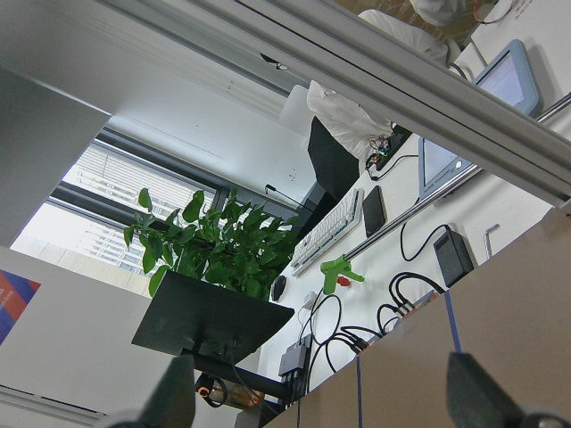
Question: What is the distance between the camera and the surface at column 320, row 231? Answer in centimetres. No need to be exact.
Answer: 139 centimetres.

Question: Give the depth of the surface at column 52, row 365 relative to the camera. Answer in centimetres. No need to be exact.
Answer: 217 centimetres.

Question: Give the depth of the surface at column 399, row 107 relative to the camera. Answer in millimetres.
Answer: 399 millimetres.

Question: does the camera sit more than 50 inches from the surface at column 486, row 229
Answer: No.

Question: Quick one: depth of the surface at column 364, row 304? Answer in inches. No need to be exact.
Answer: 39 inches.

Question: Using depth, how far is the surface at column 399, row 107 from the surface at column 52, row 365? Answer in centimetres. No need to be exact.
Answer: 239 centimetres.

